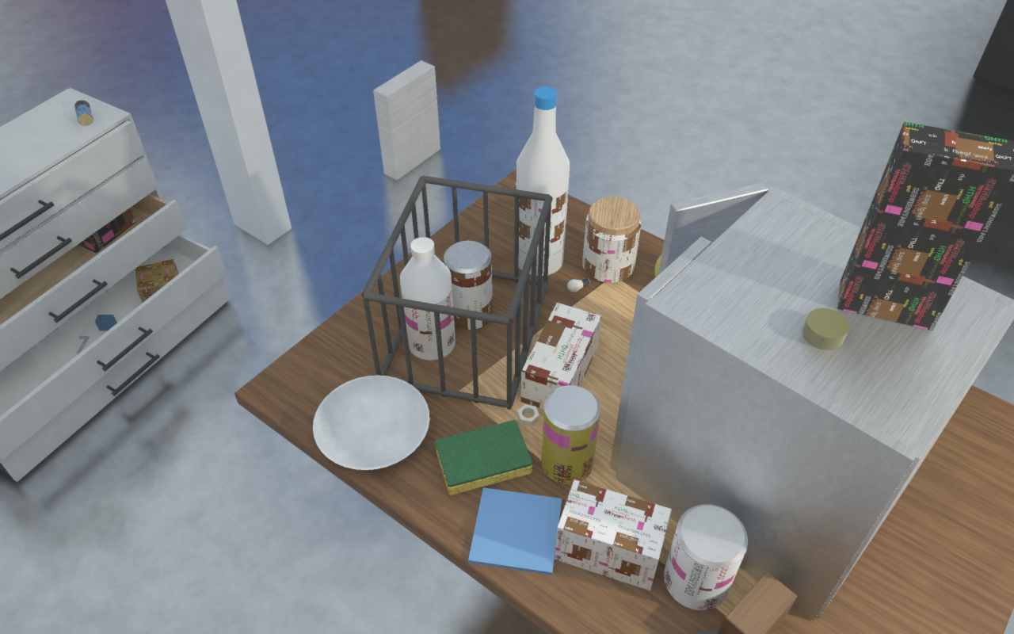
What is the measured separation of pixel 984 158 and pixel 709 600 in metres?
0.527

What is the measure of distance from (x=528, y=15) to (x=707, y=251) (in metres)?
2.819

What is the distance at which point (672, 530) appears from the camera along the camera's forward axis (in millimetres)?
1019

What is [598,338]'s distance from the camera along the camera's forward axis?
1.198 m

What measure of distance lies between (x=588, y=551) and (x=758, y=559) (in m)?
0.190

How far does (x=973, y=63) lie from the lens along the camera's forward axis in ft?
10.522

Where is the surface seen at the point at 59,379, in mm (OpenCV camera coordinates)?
(-1005, 140, 1909)

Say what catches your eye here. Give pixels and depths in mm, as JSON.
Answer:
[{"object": "box", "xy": [611, 534], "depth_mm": 932}, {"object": "tile", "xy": [516, 531], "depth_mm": 1014}]

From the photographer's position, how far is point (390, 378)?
45.04 inches

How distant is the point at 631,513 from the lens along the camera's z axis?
950 mm

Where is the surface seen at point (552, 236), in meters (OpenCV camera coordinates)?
(0.068, -0.120, 1.267)

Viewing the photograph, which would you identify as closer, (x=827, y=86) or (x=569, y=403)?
(x=569, y=403)

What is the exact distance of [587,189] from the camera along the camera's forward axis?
2690 mm

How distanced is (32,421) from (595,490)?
4.846 ft

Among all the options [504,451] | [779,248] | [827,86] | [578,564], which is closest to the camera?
[779,248]

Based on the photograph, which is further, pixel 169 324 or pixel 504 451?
pixel 169 324

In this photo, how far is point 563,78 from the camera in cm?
313.5

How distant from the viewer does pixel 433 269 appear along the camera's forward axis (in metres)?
1.100
